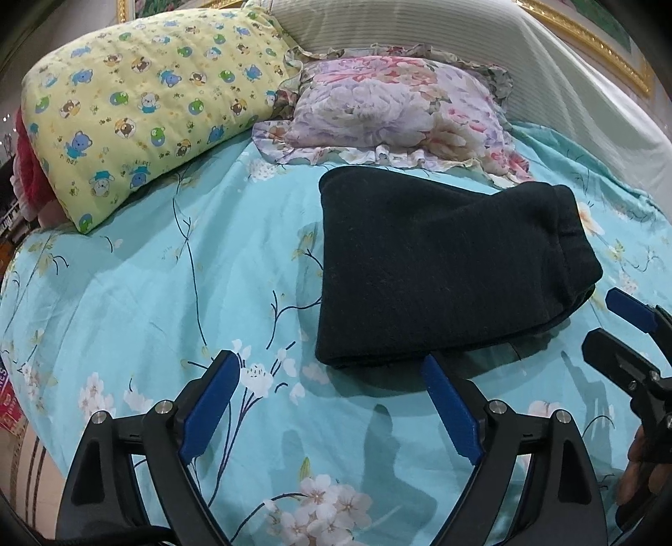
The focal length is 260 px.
How far off is the spot at pixel (405, 404) from whoever took this picture?
=> The spot at pixel (405, 404) sits about 14.2cm away.
Report the depth value at the spot at pixel (284, 255).
=> Around 22.9cm.
How far into the scene is the spot at pixel (418, 464), counting from the camera?
=> Its depth is about 11.5cm.
how far away is the spot at pixel (279, 148) from the spot at pixel (521, 201)
=> They're about 33.8cm apart.
How far is the spot at pixel (418, 464) located from the spot at pixel (405, 404)?
=> About 4.0cm apart.
Find which of the spot at pixel (303, 476) and the spot at pixel (521, 201) lies farther from the camera.
=> Farther: the spot at pixel (521, 201)
Determine whether the spot at pixel (520, 410) is positioned at a distance of less than 10cm from the camera. Write 1 for yes and 0 for no.
=> 0
